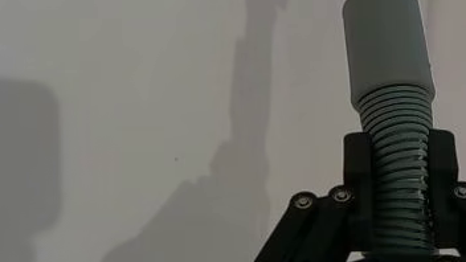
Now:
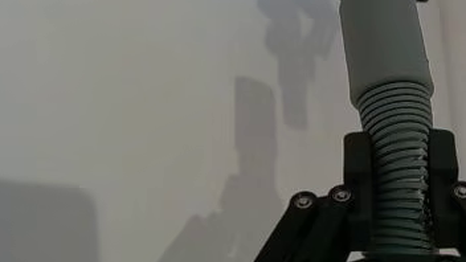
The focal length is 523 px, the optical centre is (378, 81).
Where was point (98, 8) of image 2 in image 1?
out of view
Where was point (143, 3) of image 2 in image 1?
out of view
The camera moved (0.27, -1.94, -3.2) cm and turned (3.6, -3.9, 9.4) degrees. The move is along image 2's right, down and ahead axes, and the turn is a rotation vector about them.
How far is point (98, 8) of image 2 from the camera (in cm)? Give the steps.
In image 1: out of view, so can't triangulate
Depth: about 26.0 cm
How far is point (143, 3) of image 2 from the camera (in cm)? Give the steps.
In image 1: out of view, so can't triangulate
Depth: about 28.3 cm
